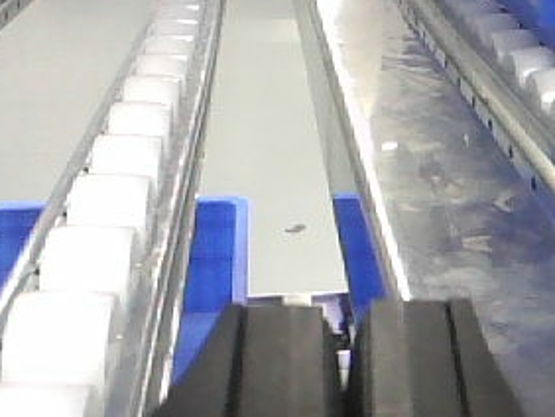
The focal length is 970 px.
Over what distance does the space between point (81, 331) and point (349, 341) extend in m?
0.13

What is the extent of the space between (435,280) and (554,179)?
0.11m

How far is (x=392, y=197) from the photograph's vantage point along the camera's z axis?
10.66 inches

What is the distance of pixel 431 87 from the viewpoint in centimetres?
31.6

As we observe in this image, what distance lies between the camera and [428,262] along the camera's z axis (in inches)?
10.04

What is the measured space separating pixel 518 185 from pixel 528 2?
0.22 meters

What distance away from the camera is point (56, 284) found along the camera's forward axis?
9.85 inches

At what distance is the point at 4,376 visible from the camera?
217 mm

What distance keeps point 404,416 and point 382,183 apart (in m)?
0.19

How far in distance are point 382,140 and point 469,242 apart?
5.1 centimetres

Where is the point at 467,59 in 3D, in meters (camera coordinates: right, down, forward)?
(0.098, -0.076, 0.491)

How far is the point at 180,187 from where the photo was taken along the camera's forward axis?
339 mm

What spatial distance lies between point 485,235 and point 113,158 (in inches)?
5.37

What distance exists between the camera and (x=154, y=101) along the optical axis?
1.247 ft

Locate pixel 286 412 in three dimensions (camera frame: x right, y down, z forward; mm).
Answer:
(1, 19, 92)

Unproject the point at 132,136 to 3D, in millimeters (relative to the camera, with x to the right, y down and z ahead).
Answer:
(-49, -25, 336)

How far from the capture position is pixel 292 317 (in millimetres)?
108

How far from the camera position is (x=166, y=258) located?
289 mm
